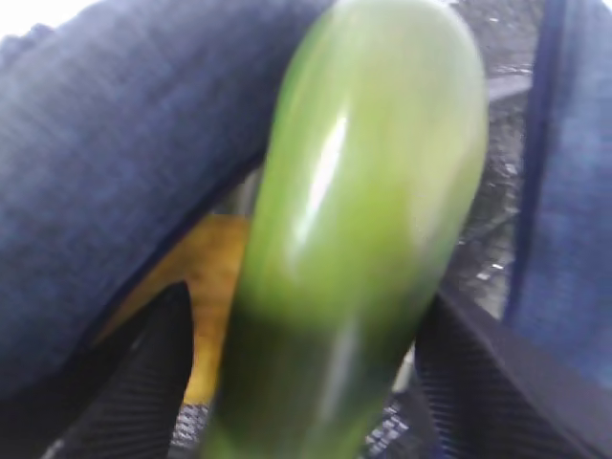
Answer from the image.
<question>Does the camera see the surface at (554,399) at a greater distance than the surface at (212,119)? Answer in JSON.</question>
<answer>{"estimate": false}</answer>
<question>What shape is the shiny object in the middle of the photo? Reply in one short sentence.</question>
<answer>It is long and roughly cylindrical with a rounded end.</answer>
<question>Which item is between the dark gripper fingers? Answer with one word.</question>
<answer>Cucumber</answer>
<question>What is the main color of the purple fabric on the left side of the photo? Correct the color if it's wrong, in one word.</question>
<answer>Blue</answer>
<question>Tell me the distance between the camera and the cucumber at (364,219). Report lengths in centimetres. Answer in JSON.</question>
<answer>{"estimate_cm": 8.0}</answer>
